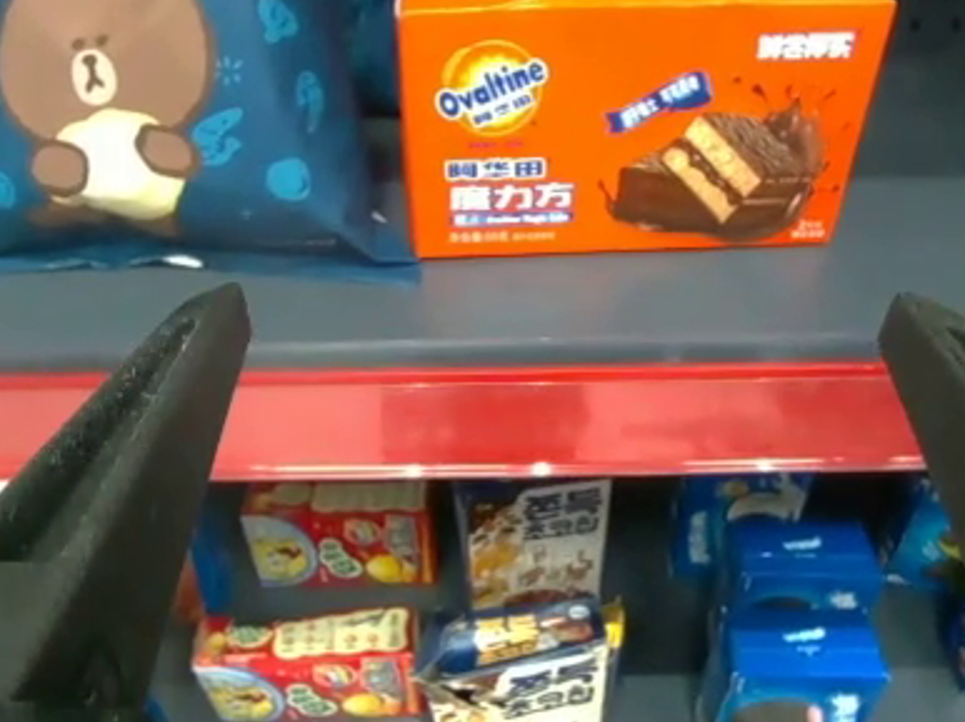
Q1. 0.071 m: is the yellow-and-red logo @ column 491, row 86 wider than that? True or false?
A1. False

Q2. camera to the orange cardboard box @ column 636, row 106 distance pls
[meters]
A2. 0.302

